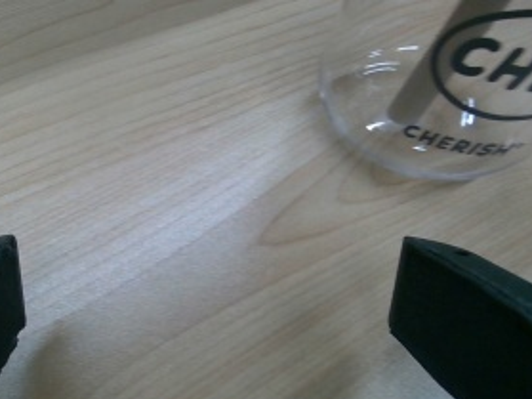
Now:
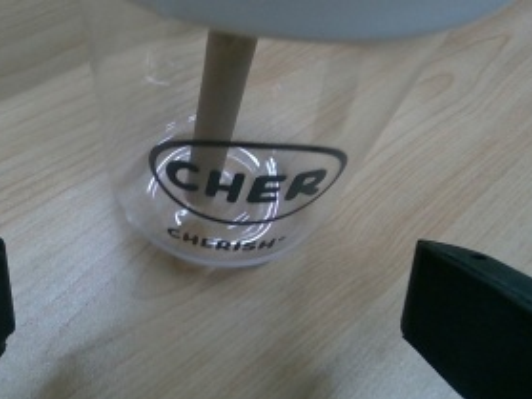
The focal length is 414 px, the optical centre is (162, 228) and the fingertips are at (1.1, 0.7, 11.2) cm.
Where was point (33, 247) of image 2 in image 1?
[238, 148]
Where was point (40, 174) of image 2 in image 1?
[236, 88]
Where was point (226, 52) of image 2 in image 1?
out of view
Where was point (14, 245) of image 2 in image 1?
[219, 145]
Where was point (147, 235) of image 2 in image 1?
[353, 144]
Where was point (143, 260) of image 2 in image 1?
[343, 171]
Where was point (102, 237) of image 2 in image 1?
[300, 148]
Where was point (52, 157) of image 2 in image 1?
[244, 75]
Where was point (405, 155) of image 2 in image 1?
out of view
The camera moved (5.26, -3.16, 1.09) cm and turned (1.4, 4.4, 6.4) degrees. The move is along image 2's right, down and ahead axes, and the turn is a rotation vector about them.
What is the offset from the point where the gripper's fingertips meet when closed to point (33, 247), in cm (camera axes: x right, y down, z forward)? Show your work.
Same point in image 1: (238, 148)
Lens distortion: small
Without the rotation = (238, 148) rotated by (-1.4, -4.4, -6.4) degrees = (197, 153)
Disparity in x = 197 - 33 = 164 px
Pixels from centre = 197 - 162 = 35 px
Depth = (focal length · move right - pixels from centre · move ahead) / disparity = (414 · 5.26 - 35 · 1.09) / 164 = (2177.64 - 38.15) / 164 = 2139.49 / 164 = 13.0 cm
Right of the camera = (x - centre x) · depth / focal length = (33 - 162) · 13.0 / 414 = -4.1 cm
Down from the camera = (y - centre y) · depth / focal length = (247 - 228) · 13.0 / 414 = 0.6 cm
From the fingertips = (right, down, depth) - fingertips = (-4.1, 0.6, 13.0) - (1.1, 0.7, 11.2) = (-5.2, -0.1, 1.8) cm
Would closing now pinch that exact spot? no
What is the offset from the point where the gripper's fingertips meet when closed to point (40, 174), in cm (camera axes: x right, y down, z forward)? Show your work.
Same point in image 1: (236, 88)
Lens distortion: small
Without the rotation = (236, 88) rotated by (-1.4, -4.4, -6.4) degrees = (188, 95)
Disparity in x = 188 - 40 = 148 px
Pixels from centre = 188 - 162 = 26 px
Depth = (focal length · move right - pixels from centre · move ahead) / disparity = (414 · 5.26 - 26 · 1.09) / 148 = (2177.64 - 28.34) / 148 = 2149.3 / 148 = 14.5 cm
Right of the camera = (x - centre x) · depth / focal length = (40 - 162) · 14.5 / 414 = -4.3 cm
Down from the camera = (y - centre y) · depth / focal length = (174 - 228) · 14.5 / 414 = -1.9 cm
From the fingertips = (right, down, depth) - fingertips = (-4.3, -1.9, 14.5) - (1.1, 0.7, 11.2) = (-5.4, -2.6, 3.3) cm
Would closing now pinch that exact spot? no
